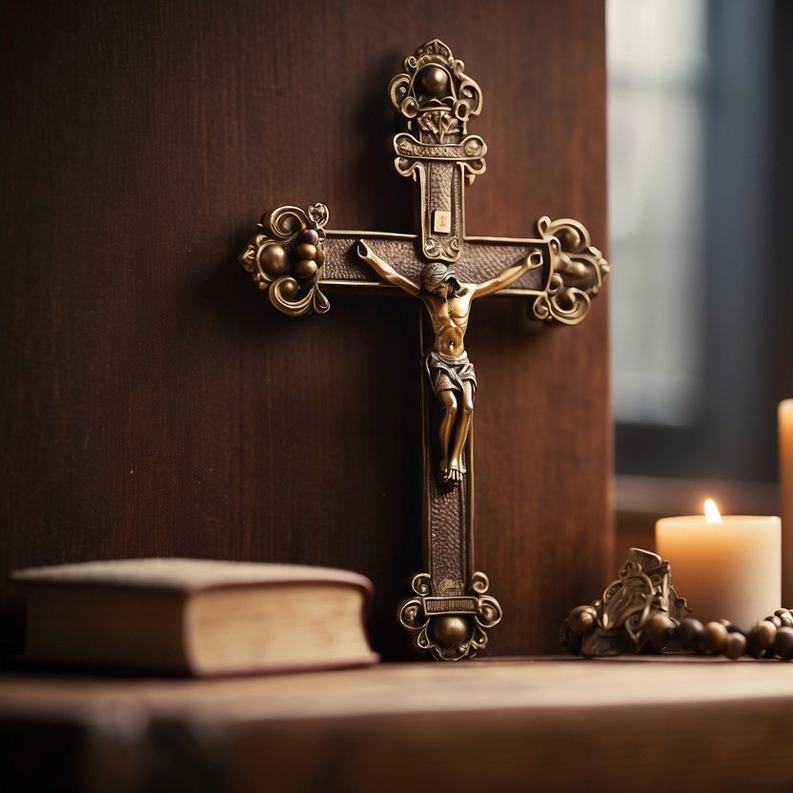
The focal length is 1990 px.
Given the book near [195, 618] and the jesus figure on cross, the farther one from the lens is the jesus figure on cross.
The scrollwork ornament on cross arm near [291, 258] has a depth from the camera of 100.7 centimetres.
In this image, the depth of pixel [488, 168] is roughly 107.5 centimetres.
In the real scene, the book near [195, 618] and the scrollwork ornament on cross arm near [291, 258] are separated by 22.0 centimetres, point to point.
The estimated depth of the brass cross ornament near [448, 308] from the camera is 102.0 centimetres.
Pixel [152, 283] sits 99.9 centimetres from the camera.
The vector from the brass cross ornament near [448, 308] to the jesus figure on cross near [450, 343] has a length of 1.8 centimetres.
